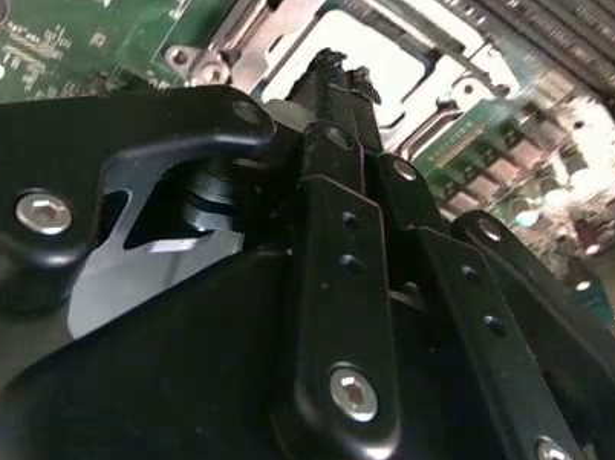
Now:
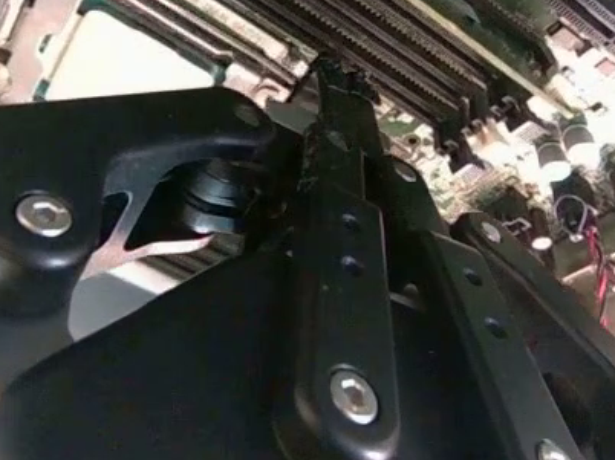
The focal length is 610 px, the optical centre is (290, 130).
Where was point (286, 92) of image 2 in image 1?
[482, 82]
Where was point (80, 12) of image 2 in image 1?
[317, 14]
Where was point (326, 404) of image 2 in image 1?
on the gripper
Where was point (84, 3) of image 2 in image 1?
[324, 5]
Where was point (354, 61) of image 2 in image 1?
[547, 50]
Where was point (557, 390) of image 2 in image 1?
on the gripper
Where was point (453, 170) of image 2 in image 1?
out of view
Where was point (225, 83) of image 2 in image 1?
[434, 73]
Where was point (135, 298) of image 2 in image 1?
hidden
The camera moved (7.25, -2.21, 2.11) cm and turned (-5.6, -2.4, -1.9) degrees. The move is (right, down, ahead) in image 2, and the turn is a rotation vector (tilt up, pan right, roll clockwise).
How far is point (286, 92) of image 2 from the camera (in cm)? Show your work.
In image 1: (482, 82)
Lens distortion: small
Without the rotation = (482, 82) rotated by (5.6, 2.4, 1.9) degrees = (516, 27)
Shift in x = 516 - 286 = 230 px
Pixels from centre = 516 - 290 = 226 px
Depth = (focal length × move right - pixels from centre × move ahead) / shift = (610 × 7.25 - 226 × 2.11) / 230 = (4422.5 - 476.86) / 230 = 3945.64 / 230 = 17.2 cm
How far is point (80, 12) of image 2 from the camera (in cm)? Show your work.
In image 1: (317, 14)
Lens distortion: small
Without the rotation = (317, 14) rotated by (5.6, 2.4, 1.9) degrees = (349, -48)
Shift in x = 349 - 80 = 269 px
Pixels from centre = 349 - 290 = 59 px
Depth = (focal length × move right - pixels from centre × move ahead) / shift = (610 × 7.25 - 59 × 2.11) / 269 = (4422.5 - 124.49) / 269 = 4298.01 / 269 = 16.0 cm
